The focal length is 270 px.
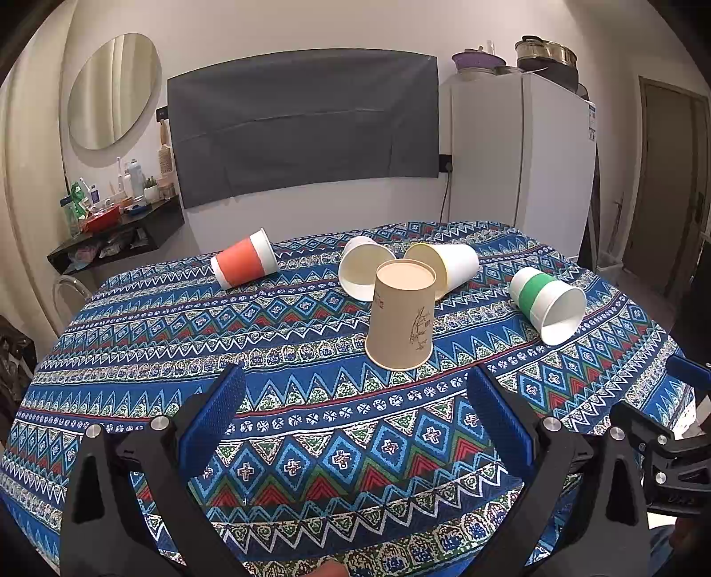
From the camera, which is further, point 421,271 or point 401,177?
point 401,177

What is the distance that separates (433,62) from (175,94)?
1132mm

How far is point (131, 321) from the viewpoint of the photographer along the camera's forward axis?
319mm

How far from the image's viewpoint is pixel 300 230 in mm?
1176

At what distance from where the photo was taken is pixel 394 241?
50.5 cm

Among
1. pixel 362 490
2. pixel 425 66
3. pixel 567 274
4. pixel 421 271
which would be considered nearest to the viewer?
pixel 362 490

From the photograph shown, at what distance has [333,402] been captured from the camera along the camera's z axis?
8.67 inches

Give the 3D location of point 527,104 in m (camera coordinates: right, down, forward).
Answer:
(0.560, -0.599, 0.600)

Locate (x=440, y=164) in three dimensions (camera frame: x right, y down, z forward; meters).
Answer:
(0.403, -0.588, 1.151)

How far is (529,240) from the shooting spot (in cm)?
48.1

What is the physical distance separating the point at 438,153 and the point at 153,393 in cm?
131.2

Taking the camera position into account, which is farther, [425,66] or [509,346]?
[425,66]

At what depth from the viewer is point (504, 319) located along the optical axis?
0.30m

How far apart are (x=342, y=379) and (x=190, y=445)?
0.19 metres

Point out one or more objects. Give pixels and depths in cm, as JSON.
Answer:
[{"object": "brown paper cup", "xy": [402, 316], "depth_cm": 22.0}, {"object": "patterned tablecloth", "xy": [310, 444], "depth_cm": 18.4}]

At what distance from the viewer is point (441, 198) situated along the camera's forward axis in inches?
48.80

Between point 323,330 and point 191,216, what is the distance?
1.07 meters

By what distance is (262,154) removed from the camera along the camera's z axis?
0.97 m
